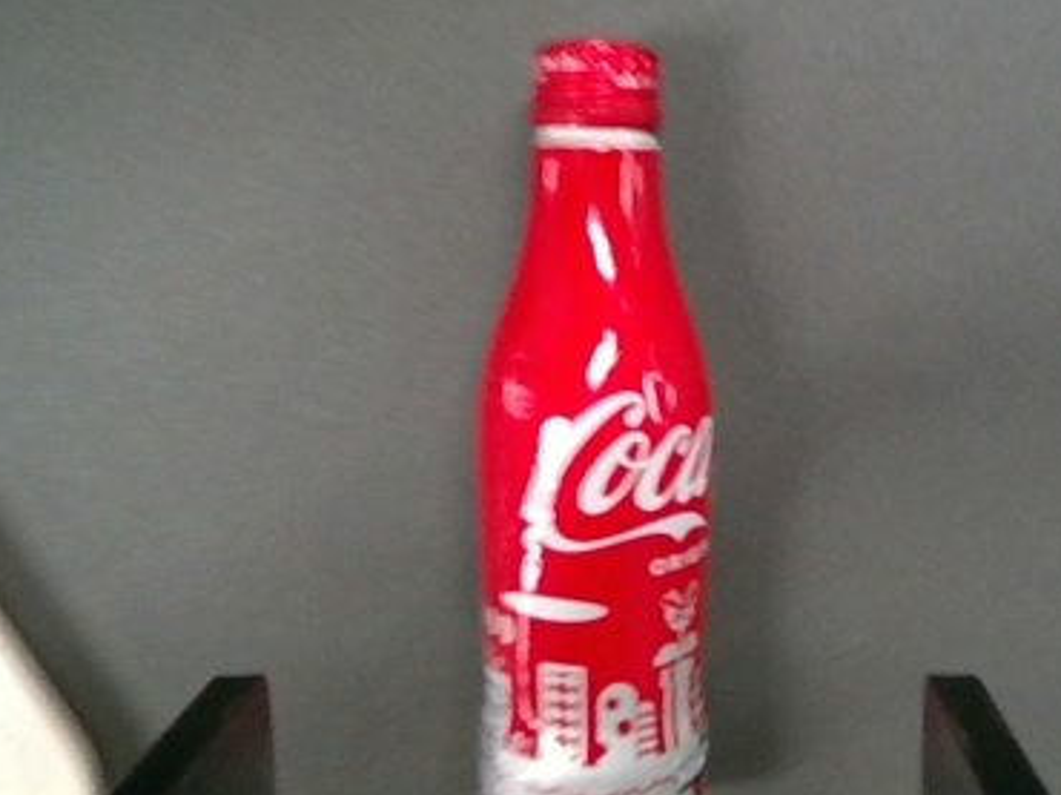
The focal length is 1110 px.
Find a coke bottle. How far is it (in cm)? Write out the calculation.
Position in the image: (595, 520)
Edges: (480, 479), (709, 479)
Apparent size = 709 - 480 = 229 px
Physical size ≈ 4.9 cm
Depth = focal length · physical size / apparent size = 1110 · 4.9 / 229 = 23.8 cm
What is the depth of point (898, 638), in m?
0.279
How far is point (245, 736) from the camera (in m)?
0.132
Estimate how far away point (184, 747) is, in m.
0.120
